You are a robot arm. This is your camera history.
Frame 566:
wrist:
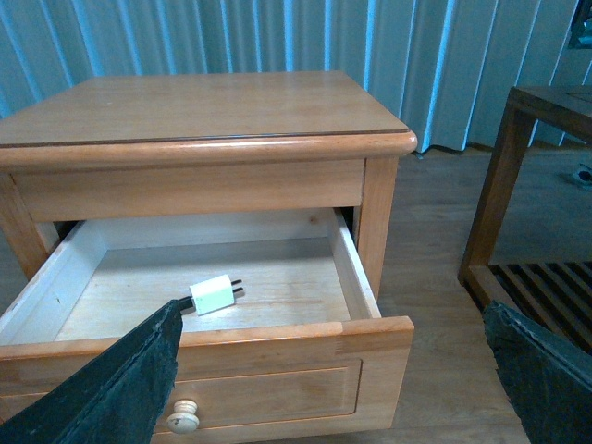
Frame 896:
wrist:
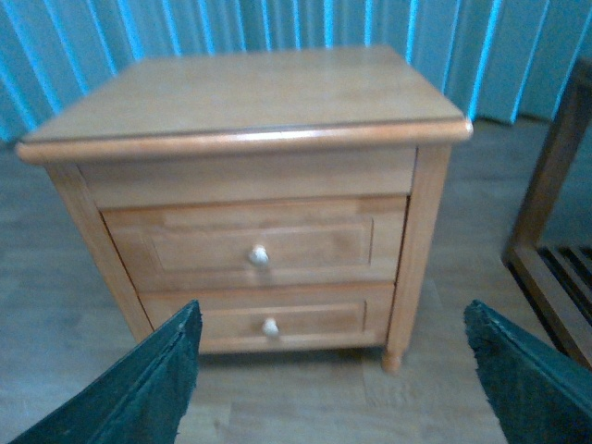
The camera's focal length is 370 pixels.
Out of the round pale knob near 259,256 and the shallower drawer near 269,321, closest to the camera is the round pale knob.
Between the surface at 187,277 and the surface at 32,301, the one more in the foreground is the surface at 187,277.
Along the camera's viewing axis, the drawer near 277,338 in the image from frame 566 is 27.5 centimeters out.
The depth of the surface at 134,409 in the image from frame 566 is 7.9 centimeters.
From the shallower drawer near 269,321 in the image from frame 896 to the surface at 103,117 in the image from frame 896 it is 35.8 centimeters.
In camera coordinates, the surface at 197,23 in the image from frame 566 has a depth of 133.0 centimeters.
